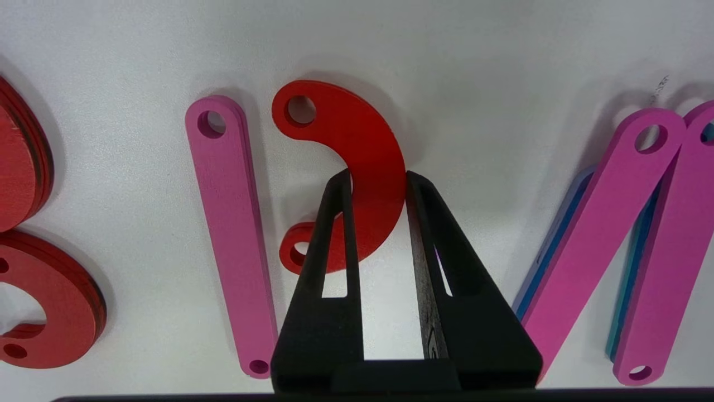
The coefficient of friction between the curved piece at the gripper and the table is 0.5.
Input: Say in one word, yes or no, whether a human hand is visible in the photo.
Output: No
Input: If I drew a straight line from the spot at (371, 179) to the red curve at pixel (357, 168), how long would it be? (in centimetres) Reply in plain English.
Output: 0.6 cm or so.
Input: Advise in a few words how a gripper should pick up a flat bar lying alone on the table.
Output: Grip its long sides near the middle.
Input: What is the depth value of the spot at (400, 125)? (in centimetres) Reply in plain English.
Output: 12.1 cm or so.
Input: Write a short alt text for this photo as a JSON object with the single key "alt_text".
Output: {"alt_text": "Black gripper jaws around a red curved piece on a pale surface, with pink and blue bars and other red pieces nearby."}
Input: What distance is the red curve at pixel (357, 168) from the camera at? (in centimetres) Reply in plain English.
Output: Estimated at 11.7 cm.
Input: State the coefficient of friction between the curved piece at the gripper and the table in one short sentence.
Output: The coefficient of friction is 0.5.
